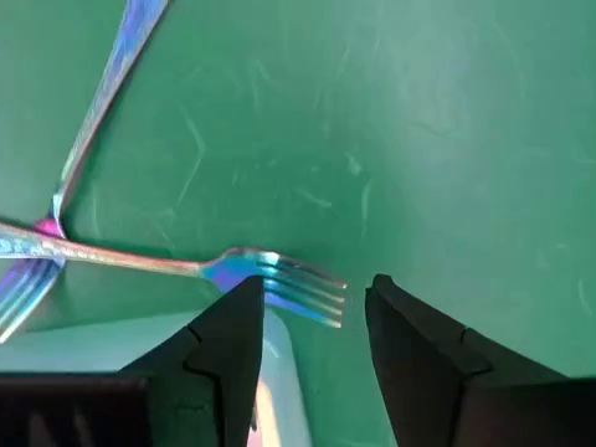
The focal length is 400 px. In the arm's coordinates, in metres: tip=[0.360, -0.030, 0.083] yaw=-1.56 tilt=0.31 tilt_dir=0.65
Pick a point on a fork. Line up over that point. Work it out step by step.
Fork: pixel (301, 291)
Spot straight below the gripper: (330, 246)
Offset right in the image ≈ -0.013 m
Offset up in the image ≈ -0.023 m
Image right, in the arm's axes = (cos(yaw), sin(yaw)) = (cos(-1.56), sin(-1.56)) = (0.011, -1.000)
Image up, in the arm's axes = (-sin(yaw), cos(yaw)) = (1.000, 0.011)
Move = offset right * image right + offset up * image up = -0.013 * (0.011, -1.000) + (-0.023) * (1.000, 0.011) = (-0.023, 0.013) m
New position = tip + move = (0.360, -0.030) + (-0.023, 0.013) = (0.337, -0.017) m
Length of the move = sqrt((-0.023)^2 + 0.013^2) = 0.026 m
Lined up to begin with (within 0.02 m)? 0.026 >= 0.02, so no
